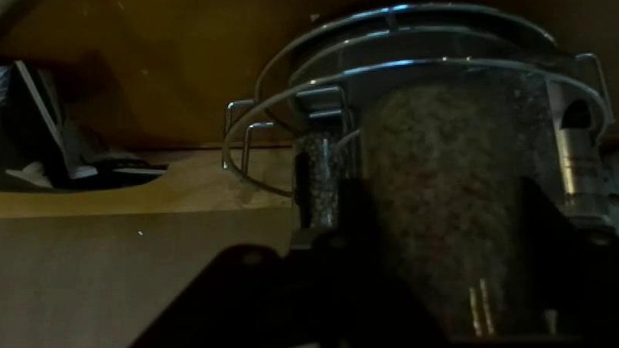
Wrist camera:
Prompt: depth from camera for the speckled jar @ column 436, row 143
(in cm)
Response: Depth: 15.1 cm.

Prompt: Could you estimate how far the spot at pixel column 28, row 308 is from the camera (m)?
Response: I'd say 0.337 m.

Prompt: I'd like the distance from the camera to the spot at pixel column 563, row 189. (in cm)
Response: Close to 21.6 cm.

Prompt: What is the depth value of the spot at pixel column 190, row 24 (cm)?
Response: It's about 24.9 cm away.

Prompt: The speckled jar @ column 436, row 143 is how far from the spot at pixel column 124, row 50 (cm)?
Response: approx 17.5 cm

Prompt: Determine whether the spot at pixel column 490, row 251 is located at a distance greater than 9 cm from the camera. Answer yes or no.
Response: Yes

